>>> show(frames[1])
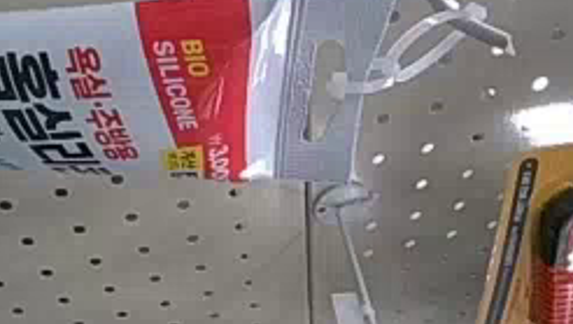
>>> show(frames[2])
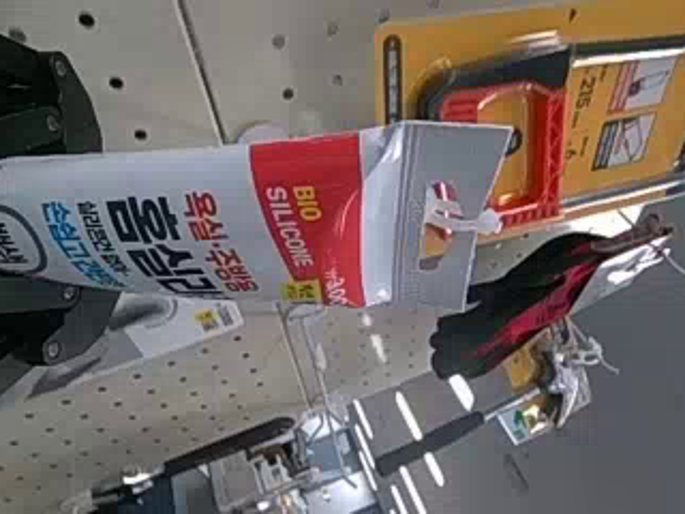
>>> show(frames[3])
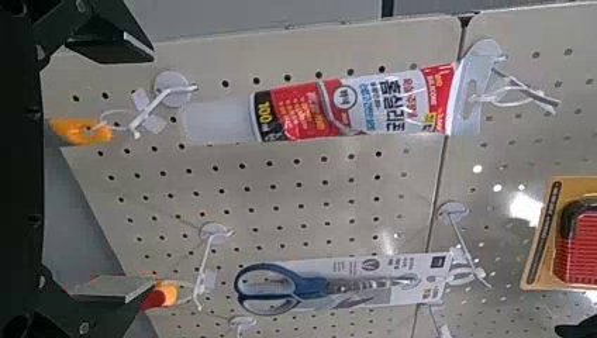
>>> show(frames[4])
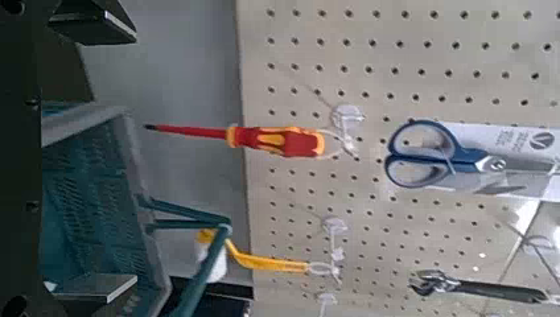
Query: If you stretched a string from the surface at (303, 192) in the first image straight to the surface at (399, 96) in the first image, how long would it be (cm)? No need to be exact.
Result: It comes to 7 cm.
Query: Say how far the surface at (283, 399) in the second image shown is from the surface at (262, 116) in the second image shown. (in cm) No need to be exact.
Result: approx 33 cm
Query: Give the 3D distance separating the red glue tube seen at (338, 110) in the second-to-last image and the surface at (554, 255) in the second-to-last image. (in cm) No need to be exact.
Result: Somewhere around 27 cm.
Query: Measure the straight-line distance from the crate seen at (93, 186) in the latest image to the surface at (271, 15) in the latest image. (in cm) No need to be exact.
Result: Roughly 31 cm.
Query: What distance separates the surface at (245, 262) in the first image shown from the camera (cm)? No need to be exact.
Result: Depth: 32 cm.
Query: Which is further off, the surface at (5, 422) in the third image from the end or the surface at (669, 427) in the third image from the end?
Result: The surface at (669, 427) in the third image from the end, by depth.
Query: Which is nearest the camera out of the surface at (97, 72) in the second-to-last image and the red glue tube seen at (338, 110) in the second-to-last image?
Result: The red glue tube seen at (338, 110) in the second-to-last image sits closer.
